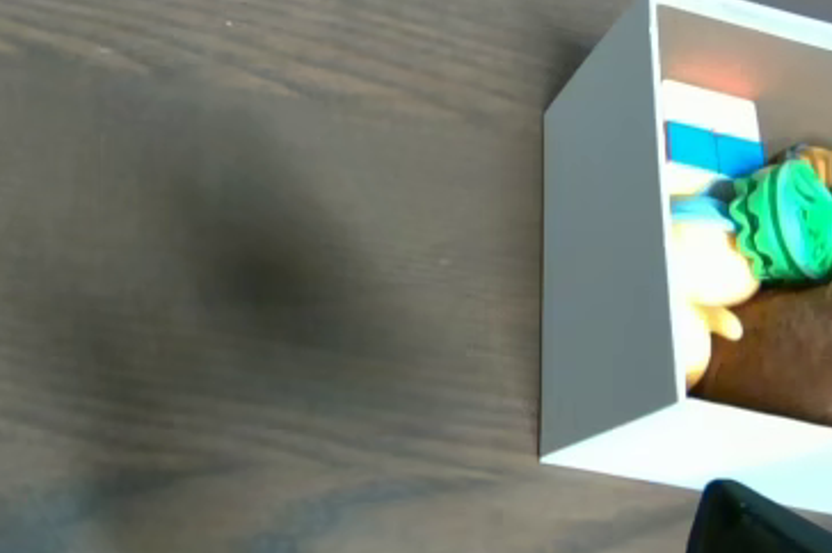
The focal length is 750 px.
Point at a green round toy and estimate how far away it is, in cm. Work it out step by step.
Pixel: (789, 218)
Opposite edges: (789, 161), (789, 279)
Size in pixels = 279 − 161 = 118 px
Physical size ≈ 5.0 cm
Depth = focal length × physical size ÷ size in pixels = 750 × 5.0 ÷ 118 = 31.8 cm
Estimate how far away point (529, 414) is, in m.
0.327
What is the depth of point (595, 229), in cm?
30.8
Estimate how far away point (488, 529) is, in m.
0.303
